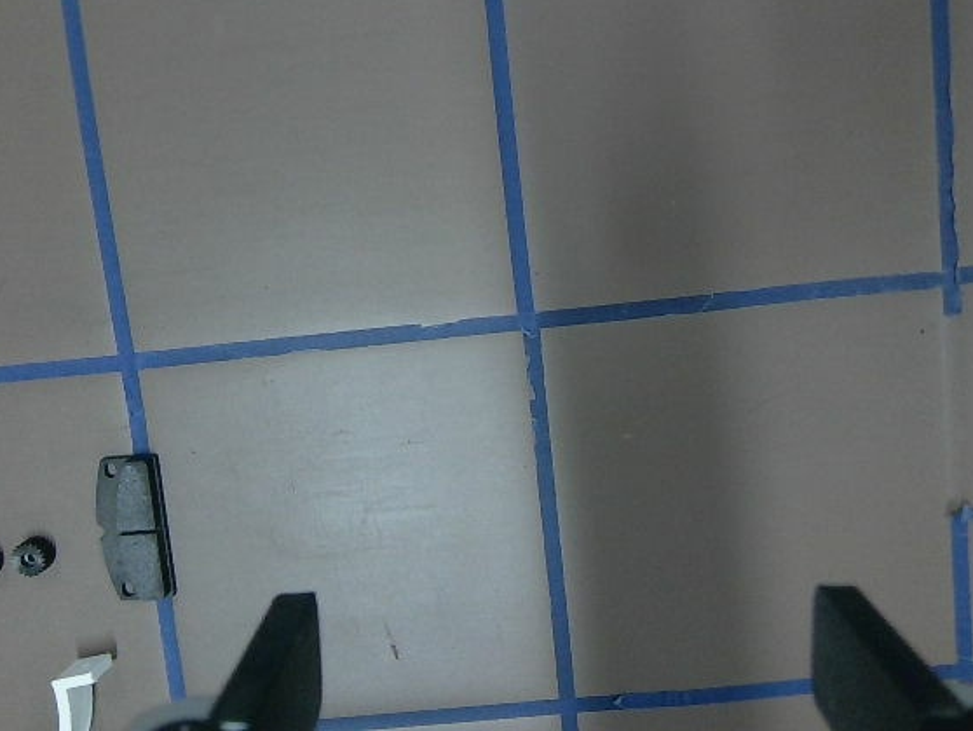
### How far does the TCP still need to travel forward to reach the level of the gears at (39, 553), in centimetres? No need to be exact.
31

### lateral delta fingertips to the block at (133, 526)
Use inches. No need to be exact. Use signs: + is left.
9

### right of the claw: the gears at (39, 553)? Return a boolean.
False

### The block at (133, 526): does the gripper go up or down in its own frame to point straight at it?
down

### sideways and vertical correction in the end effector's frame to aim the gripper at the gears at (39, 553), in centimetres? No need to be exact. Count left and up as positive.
29, -12

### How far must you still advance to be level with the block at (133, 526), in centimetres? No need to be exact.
31

